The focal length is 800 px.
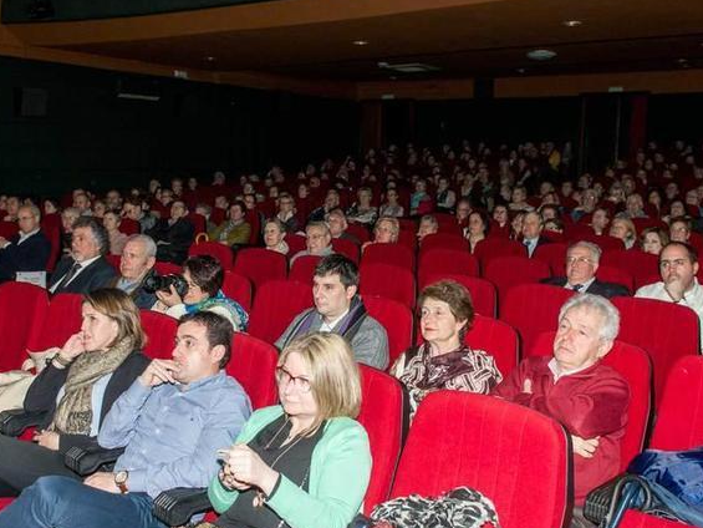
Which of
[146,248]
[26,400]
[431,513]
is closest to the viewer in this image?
[431,513]

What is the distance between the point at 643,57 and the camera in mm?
12677

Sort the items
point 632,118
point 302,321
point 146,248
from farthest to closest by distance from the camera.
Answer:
1. point 632,118
2. point 146,248
3. point 302,321

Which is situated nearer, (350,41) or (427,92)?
(350,41)

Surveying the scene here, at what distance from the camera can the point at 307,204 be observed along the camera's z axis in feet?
34.8

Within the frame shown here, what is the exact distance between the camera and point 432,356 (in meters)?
2.87

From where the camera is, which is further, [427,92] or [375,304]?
[427,92]

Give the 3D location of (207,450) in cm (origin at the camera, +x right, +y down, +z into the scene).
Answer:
(-43, 56, 239)

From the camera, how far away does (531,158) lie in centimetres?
1614

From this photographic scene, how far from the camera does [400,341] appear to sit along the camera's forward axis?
349 centimetres

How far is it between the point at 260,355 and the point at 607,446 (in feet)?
3.75

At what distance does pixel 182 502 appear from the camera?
2168mm

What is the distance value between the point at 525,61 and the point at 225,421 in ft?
39.0

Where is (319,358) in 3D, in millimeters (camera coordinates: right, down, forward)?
(-86, 248, 2110)

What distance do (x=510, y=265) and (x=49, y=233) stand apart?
14.2 feet

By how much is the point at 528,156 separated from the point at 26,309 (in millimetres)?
13640

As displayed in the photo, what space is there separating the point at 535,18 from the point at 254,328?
5.89 m

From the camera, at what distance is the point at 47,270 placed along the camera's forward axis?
6265mm

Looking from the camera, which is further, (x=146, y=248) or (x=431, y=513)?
(x=146, y=248)

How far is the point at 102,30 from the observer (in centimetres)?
1052

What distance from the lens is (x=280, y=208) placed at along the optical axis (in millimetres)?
8813

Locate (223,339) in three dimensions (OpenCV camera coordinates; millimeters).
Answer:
(-413, 242, 2555)

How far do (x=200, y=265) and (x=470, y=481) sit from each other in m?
1.88
